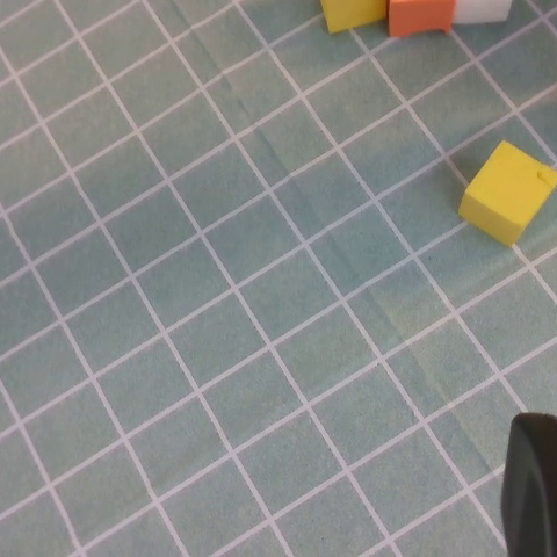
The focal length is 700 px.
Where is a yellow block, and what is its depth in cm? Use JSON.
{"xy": [506, 194], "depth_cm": 36.2}
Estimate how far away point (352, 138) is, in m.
0.418
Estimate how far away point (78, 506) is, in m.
0.389
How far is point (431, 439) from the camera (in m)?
0.373
